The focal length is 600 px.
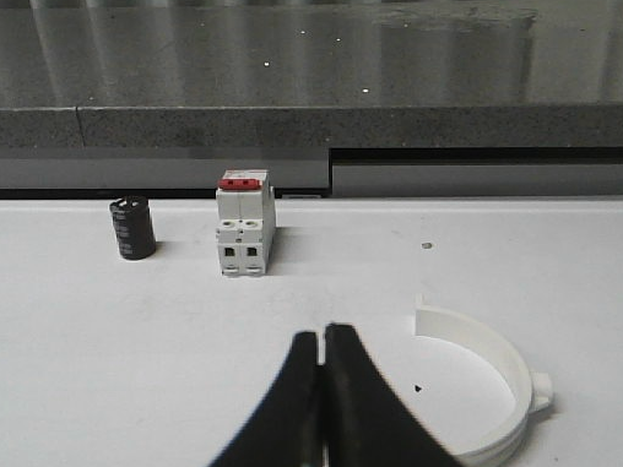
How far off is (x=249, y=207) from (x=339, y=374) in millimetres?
374

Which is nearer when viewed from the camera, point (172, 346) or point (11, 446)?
point (11, 446)

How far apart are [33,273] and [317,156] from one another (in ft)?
0.865

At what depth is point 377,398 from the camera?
0.285ft

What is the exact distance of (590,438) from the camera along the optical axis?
12.86 inches

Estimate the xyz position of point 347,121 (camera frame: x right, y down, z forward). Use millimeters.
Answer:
(32, -100, 535)

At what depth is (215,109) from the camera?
0.543 metres

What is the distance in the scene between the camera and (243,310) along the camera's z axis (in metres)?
0.437

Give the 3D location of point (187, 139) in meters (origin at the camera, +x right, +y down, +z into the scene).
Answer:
(-0.116, -0.088, 0.560)

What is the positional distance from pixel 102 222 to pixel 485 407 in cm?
37.9

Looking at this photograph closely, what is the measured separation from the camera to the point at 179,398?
36.4 cm

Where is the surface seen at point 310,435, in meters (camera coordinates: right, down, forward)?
(0.000, 0.026, 0.079)

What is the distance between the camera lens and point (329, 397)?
9.0cm

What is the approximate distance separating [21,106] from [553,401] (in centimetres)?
51.0

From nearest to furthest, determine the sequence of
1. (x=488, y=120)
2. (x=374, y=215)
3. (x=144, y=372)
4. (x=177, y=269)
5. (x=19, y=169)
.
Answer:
1. (x=144, y=372)
2. (x=177, y=269)
3. (x=488, y=120)
4. (x=374, y=215)
5. (x=19, y=169)

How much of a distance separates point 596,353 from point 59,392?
1.090 feet

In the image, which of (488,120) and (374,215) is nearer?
(488,120)

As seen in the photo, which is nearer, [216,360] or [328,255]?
[216,360]

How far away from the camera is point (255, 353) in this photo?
39.6cm

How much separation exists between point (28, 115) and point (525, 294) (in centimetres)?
46.1

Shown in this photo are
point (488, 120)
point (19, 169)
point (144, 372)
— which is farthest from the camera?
point (19, 169)

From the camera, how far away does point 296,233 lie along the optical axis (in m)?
0.532

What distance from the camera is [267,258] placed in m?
0.486
